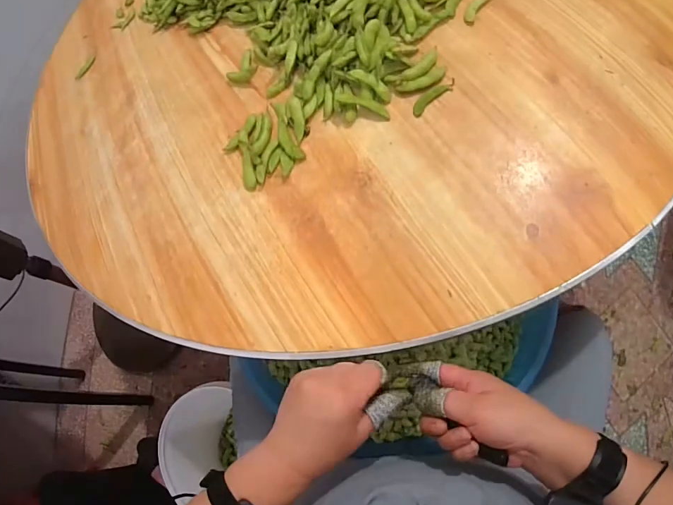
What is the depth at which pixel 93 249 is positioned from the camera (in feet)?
1.550

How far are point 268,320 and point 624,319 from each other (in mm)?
1005

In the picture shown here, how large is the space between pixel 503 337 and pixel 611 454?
10.23 inches

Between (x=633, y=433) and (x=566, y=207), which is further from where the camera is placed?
(x=633, y=433)

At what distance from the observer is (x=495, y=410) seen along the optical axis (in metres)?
0.297

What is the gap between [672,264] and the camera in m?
0.947

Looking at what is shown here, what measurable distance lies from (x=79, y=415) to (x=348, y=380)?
1.445m

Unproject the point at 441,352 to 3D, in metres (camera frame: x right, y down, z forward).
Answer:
(0.123, 0.118, 0.492)

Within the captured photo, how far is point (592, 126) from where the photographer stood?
14.35 inches

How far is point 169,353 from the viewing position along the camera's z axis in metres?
1.210

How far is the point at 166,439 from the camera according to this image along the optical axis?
0.812 m

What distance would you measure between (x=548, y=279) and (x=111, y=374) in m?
1.419

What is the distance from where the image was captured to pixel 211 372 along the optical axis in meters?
1.200

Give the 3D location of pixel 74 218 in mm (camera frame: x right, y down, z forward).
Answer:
(-353, -50, 501)

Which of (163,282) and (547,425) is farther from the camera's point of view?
(163,282)

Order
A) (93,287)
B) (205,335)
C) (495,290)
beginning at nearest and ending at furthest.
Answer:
(495,290) < (205,335) < (93,287)

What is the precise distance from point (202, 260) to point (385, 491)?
277 millimetres

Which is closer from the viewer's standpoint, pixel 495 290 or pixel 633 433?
pixel 495 290

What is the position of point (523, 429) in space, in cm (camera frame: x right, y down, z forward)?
(13.9, 13.3, 28.4)

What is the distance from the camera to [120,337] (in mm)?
1267

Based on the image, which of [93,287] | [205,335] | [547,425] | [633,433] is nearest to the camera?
[547,425]

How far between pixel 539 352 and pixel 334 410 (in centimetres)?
27.6

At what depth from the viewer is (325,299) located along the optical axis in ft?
1.239
